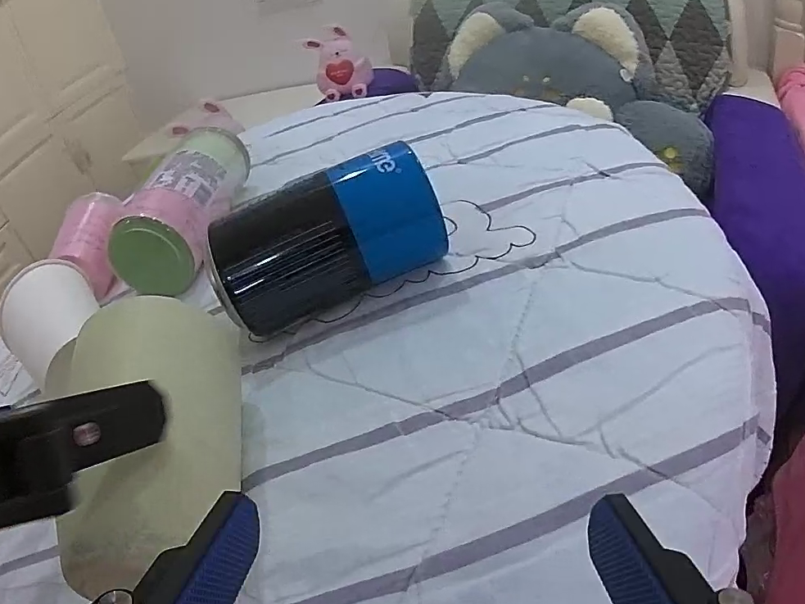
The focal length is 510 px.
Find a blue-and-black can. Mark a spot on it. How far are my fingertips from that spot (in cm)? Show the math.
Where the fingertips would meet: pixel (424, 508), depth ≈ 12.9 cm
Blue-and-black can: pixel (341, 230), depth ≈ 21.7 cm
Ahead = object depth - fingertip depth = 21.7 - 12.9 = 8.8 cm
Right of the fingertips ≈ -3.6 cm
Down from the fingertips ≈ -9.8 cm
Distance = √(ahead² + right² + down²) = √(8.8² + (-3.6)² + (-9.8)²) = 13.7 cm
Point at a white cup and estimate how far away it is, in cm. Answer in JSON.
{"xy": [50, 301], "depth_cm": 22.7}
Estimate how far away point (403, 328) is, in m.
0.23
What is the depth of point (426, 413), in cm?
19.7
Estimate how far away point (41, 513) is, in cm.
7.4
